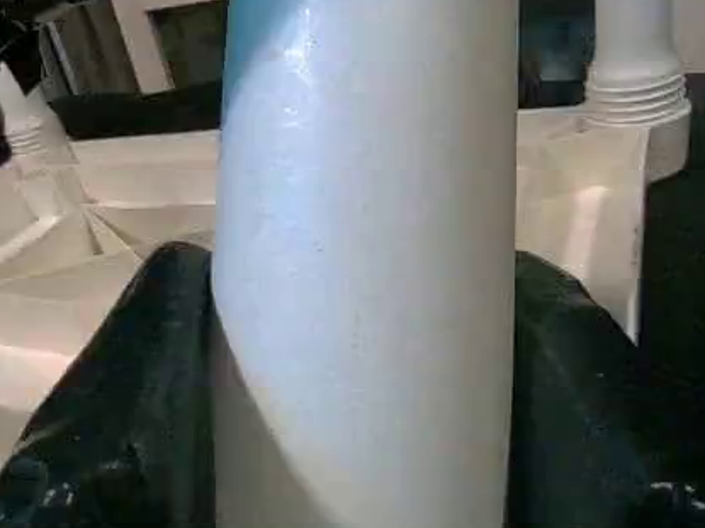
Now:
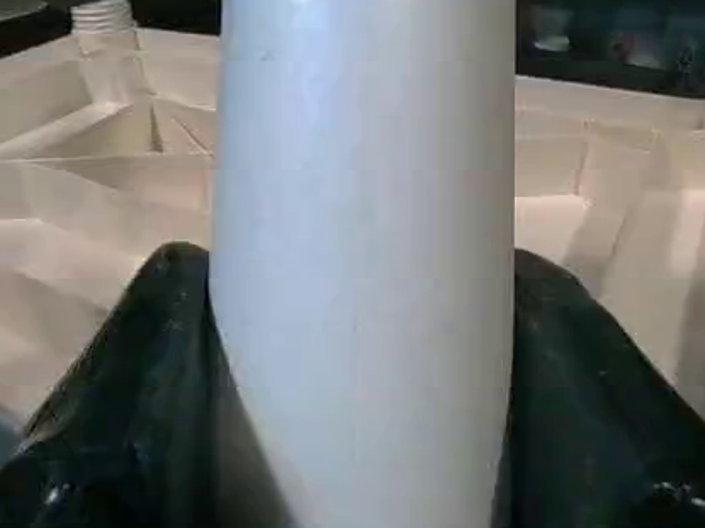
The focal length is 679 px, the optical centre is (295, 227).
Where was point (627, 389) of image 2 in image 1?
on the gripper
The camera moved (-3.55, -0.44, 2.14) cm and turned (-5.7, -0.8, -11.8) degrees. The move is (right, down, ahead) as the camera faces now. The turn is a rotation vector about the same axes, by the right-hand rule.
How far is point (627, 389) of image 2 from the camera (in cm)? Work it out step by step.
In image 1: it moves with the camera, so can't triangulate
Estimated depth ~ 6.9 cm
